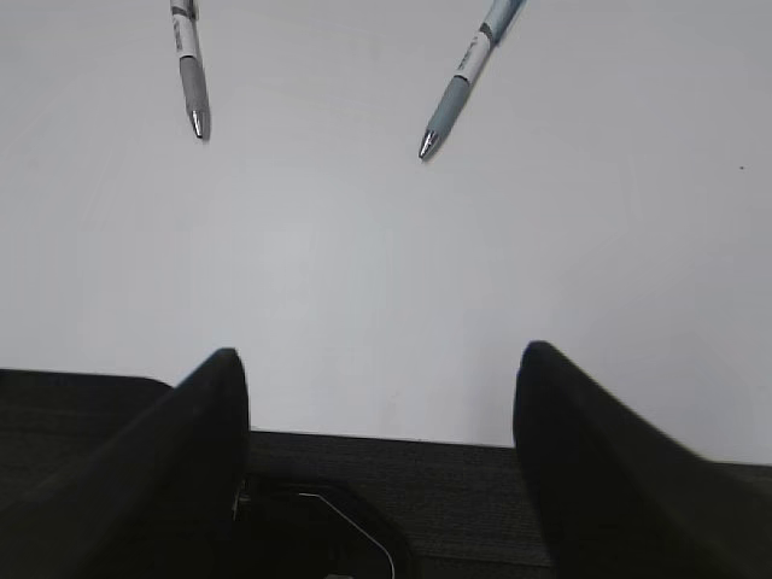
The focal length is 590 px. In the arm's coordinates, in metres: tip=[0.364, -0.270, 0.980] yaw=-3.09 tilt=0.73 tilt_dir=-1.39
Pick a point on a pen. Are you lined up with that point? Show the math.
Pen: at (495, 23)
Spot straight below the gripper: (419, 423)
Gap right in the picture ≈ 0.052 m
Gap up in the picture ≈ 0.233 m
Picture right, in the arm's axes = (cos(yaw), sin(yaw)) = (cos(-3.09), sin(-3.09)) = (-0.999, -0.052)
Picture up, in the arm's axes = (-sin(yaw), cos(yaw)) = (0.052, -0.999)
Move = gap right × picture right + gap up × picture up = 0.052 × (-0.999, -0.052) + 0.233 × (0.052, -0.999) = (-0.040, -0.235) m
Goal = tip + move = (0.364, -0.270) + (-0.040, -0.235) = (0.324, -0.505) m
Distance to move = √((-0.040)² + (-0.235)²) = 0.238 m
Lined up (within 0.02 m)? 0.238 ≥ 0.02, so no
